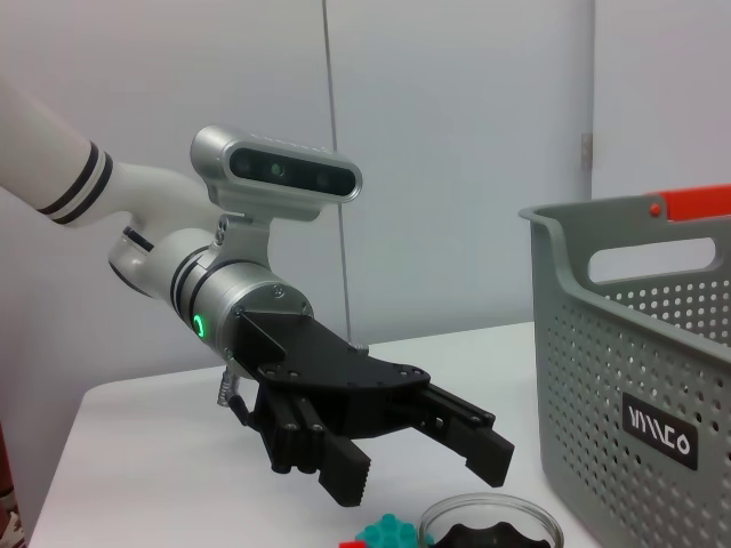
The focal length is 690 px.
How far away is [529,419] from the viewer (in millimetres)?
591

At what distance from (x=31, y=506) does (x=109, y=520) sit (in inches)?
14.44

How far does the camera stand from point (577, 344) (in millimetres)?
410

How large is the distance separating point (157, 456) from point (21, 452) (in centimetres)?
28.9

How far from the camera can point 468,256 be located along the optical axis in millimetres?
865

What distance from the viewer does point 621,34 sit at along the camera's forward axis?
0.77 metres

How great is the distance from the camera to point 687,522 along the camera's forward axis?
32.9 cm

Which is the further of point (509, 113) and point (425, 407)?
point (509, 113)

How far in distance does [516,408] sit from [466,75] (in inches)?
15.94

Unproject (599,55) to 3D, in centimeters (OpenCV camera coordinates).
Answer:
(26.3, -25.8, 81.1)

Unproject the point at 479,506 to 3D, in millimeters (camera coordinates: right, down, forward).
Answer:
(72, 155, 471)

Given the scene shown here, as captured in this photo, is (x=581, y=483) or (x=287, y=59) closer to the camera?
(x=581, y=483)

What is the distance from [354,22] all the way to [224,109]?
0.17m

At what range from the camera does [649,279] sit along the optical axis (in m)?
0.53

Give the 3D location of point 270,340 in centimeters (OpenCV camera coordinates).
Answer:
(-5.5, 3.4, 37.2)

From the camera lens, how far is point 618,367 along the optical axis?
1.210 feet

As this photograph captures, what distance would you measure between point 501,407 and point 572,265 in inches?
6.73

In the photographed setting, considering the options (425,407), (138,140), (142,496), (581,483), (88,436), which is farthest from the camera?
(138,140)

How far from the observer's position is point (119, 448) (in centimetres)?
59.9

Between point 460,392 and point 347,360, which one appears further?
point 460,392

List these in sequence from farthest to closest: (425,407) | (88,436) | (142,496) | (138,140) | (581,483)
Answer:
(138,140)
(88,436)
(142,496)
(581,483)
(425,407)

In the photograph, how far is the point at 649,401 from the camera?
0.35 metres

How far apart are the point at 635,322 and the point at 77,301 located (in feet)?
2.00
